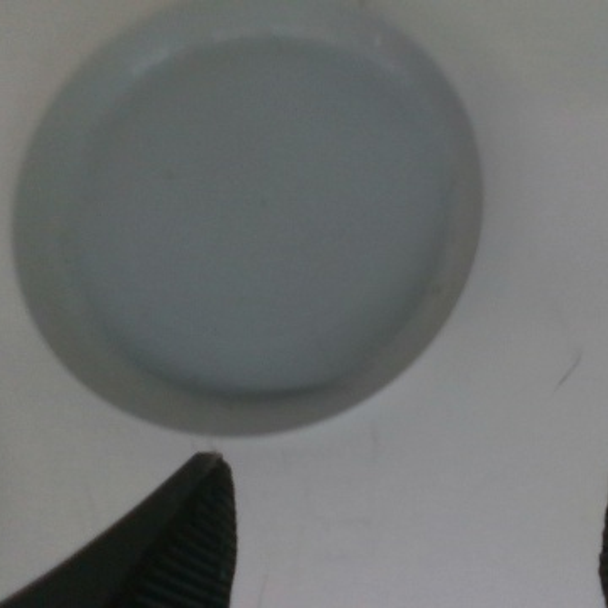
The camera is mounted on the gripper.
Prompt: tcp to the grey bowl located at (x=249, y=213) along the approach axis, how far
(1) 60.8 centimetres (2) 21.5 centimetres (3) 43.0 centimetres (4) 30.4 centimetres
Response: 2

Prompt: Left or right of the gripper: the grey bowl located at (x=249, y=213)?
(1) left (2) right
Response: 1

